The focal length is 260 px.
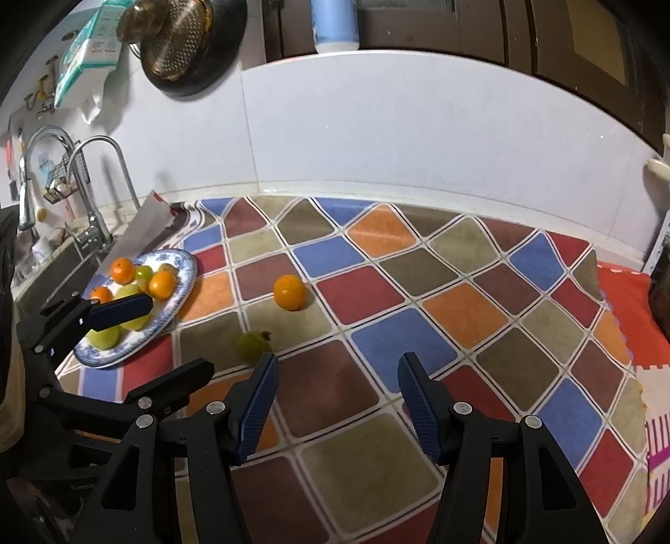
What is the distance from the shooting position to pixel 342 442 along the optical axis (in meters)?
0.150

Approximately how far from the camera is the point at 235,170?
366mm

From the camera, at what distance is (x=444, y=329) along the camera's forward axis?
0.708 ft

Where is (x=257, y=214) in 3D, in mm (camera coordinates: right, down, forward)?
(-125, -113, 374)

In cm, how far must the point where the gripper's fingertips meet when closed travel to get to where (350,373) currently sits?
6.9

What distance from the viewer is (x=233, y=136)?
0.326 meters

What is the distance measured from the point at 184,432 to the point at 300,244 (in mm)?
290

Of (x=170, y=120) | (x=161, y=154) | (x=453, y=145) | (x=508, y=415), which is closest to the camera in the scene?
(x=508, y=415)

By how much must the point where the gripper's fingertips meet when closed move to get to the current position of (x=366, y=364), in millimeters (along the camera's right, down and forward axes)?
(20, 24, 67)

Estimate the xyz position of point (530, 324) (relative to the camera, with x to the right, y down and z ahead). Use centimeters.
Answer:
(19.4, 3.7, 20.8)

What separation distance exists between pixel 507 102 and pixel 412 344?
0.997 feet

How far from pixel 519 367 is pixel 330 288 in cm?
19.9

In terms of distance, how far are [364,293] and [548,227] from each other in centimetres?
28.7

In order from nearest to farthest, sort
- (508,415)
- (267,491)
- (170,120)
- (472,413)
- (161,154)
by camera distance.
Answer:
1. (472,413)
2. (267,491)
3. (508,415)
4. (170,120)
5. (161,154)

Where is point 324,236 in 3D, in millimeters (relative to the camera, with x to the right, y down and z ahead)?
(-19, -69, 343)

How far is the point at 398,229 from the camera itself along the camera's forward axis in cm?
31.7

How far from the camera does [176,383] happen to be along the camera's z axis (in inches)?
4.00

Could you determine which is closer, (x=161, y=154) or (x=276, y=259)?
(x=276, y=259)

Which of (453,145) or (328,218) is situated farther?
(328,218)

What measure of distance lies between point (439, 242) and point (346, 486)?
28.1 centimetres

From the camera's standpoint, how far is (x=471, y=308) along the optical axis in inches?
9.12

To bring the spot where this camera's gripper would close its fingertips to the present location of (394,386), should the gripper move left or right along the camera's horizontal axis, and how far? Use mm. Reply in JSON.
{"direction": "right", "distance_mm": 40}

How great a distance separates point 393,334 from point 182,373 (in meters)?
0.166

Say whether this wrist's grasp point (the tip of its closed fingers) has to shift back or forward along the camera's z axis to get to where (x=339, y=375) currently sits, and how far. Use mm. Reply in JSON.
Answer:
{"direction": "forward", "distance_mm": 61}

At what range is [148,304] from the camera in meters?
0.153

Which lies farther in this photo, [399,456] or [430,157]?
[430,157]

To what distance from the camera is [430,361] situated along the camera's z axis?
0.193 m
